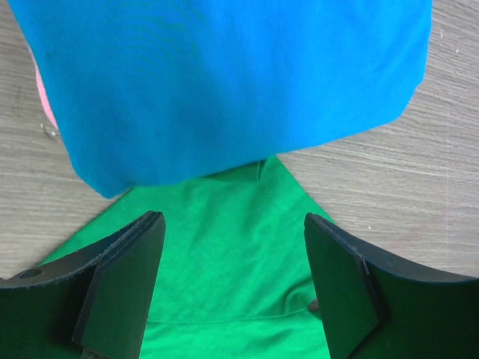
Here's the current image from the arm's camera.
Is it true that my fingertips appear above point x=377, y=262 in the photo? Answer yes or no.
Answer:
Yes.
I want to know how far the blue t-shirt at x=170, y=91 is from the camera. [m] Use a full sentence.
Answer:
In camera coordinates, the blue t-shirt at x=170, y=91 has a depth of 0.122 meters.
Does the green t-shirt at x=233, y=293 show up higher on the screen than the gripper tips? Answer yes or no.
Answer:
No.
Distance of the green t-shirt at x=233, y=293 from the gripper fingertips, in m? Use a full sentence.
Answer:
Right now, the green t-shirt at x=233, y=293 is 0.099 meters from the gripper tips.
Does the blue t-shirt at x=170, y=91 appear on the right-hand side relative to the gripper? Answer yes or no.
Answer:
no
